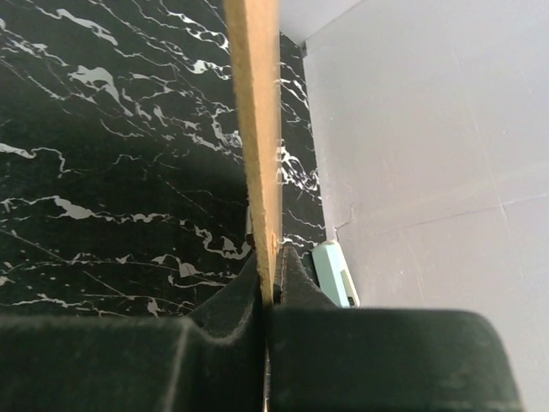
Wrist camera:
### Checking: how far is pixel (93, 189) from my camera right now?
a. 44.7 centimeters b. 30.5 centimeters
b

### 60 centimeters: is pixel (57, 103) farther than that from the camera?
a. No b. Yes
a

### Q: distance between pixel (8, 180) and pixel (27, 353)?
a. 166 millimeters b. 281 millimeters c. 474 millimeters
b

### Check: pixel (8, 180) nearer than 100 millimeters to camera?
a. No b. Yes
a

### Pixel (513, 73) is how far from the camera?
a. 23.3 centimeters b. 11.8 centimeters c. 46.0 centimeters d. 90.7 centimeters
c

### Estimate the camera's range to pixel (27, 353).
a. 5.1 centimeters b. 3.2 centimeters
b

